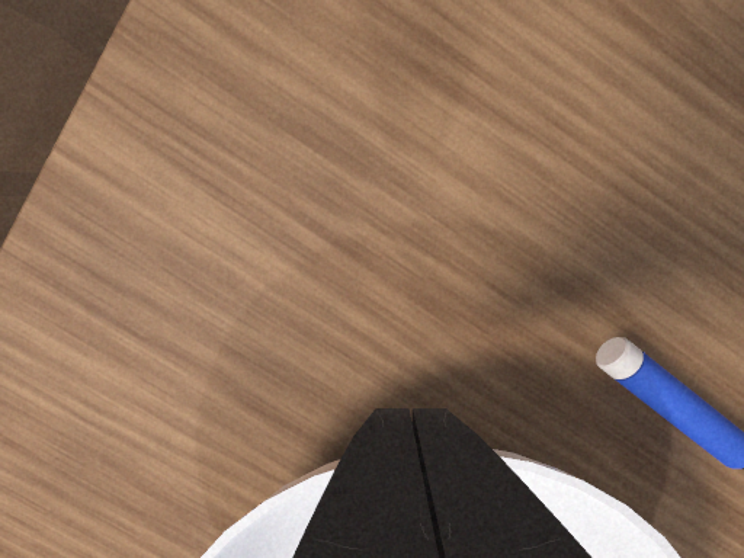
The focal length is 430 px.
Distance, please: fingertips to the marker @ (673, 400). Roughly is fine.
That's about 12 cm.

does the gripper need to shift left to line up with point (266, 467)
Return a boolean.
True

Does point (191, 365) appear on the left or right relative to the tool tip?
For point (191, 365), it's left.

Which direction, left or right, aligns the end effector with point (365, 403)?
Left, I think.

